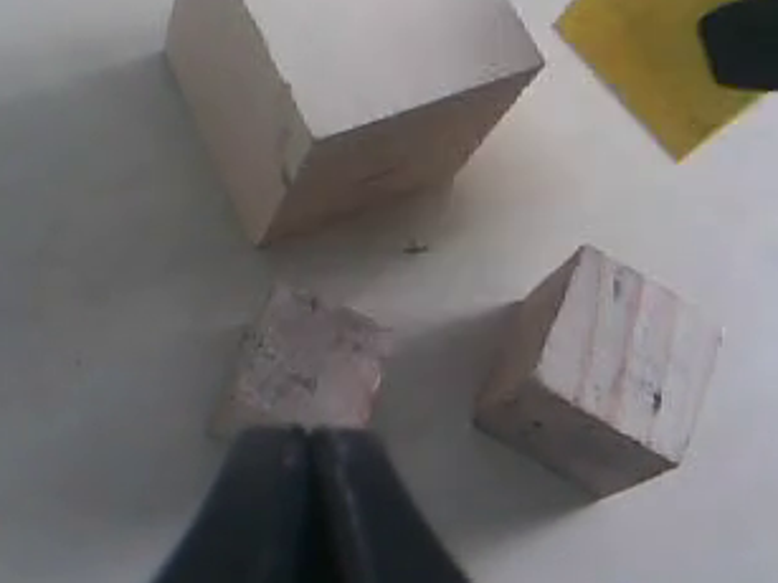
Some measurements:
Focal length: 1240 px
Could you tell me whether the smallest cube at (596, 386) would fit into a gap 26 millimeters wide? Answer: No.
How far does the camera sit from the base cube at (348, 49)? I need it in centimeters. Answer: Looks like 35.3 centimeters.
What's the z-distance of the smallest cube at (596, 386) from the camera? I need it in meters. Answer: Roughly 0.359 meters.
